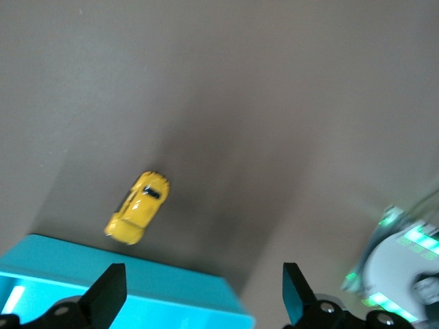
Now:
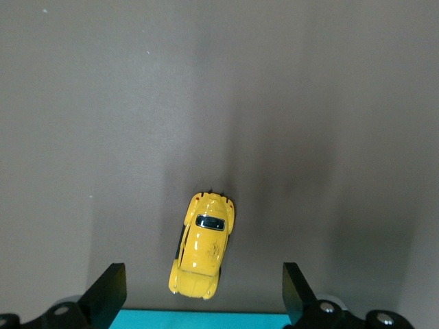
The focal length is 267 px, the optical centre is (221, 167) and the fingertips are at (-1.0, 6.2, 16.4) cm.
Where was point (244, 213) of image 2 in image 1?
[175, 192]
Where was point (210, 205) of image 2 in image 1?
[155, 181]
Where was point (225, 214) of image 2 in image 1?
[162, 190]
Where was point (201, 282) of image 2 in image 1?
[131, 231]
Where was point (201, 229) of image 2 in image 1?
[144, 195]
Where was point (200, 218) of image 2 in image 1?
[145, 188]
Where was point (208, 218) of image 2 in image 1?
[151, 189]
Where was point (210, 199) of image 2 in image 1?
[155, 177]
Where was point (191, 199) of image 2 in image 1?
[142, 174]
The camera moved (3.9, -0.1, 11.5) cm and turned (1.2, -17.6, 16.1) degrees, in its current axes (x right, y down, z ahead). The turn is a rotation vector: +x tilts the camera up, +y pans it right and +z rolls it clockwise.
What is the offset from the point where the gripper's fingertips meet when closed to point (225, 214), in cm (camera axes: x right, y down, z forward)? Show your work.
Match in image 1: (162, 190)
Lens distortion: small
Without the rotation = (162, 190) rotated by (-1.2, 17.6, -16.1) degrees = (253, 199)
Parallax in x = 253 - 225 = 28 px
Pixels from centre = 253 - 221 = 32 px
Depth = (focal length * move right - pixels from centre * move ahead) / parallax = (267 * 3.9 - 32 * 11.5) / 28 = (1041.3 - 368) / 28 = 673.3 / 28 = 24.0 cm
Right of the camera = (x - centre x) * depth / focal length = (225 - 221) * 24.0 / 267 = 0.4 cm
Down from the camera = (y - centre y) * depth / focal length = (214 - 167) * 24.0 / 267 = 4.2 cm
Offset = (right, down, depth) - fingertips = (0.4, 4.2, 24.0) - (-1.0, 6.2, 16.4) = (1.4, -2.0, 7.6) cm
Between the fingers? no
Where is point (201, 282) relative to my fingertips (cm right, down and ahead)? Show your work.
Match in image 1: (131, 231)
Lens distortion: small
Without the rotation = (131, 231) rotated by (-1.2, 17.6, -16.1) degrees = (236, 244)
Parallax in y = 244 - 282 = -38 px
Pixels from centre = 244 - 167 = 77 px
Depth = (focal length * move down - pixels from centre * move ahead) / parallax = (267 * (-0.1) - 77 * 11.5) / (-38) = (-26.7 - 885.5) / (-38) = -912.2 / (-38) = 24.0 cm
Right of the camera = (x - centre x) * depth / focal length = (201 - 221) * 24.0 / 267 = -1.8 cm
Down from the camera = (y - centre y) * depth / focal length = (282 - 167) * 24.0 / 267 = 10.3 cm
Offset = (right, down, depth) - fingertips = (-1.8, 10.3, 24.0) - (-1.0, 6.2, 16.4) = (-0.8, 4.1, 7.6) cm
Between the fingers? no
